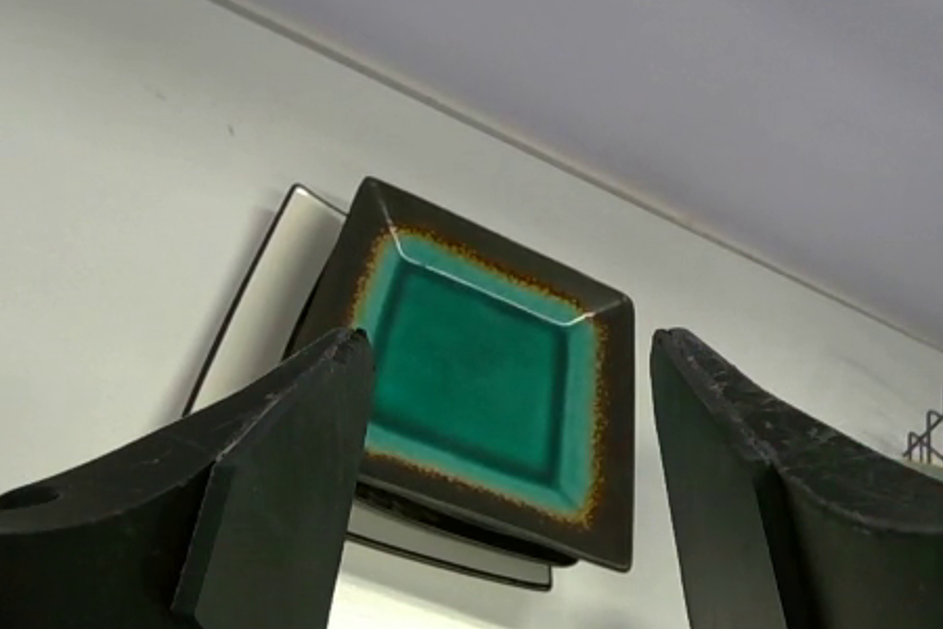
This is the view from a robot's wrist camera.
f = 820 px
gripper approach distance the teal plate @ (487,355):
17.5 cm
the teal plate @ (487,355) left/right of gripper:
Left
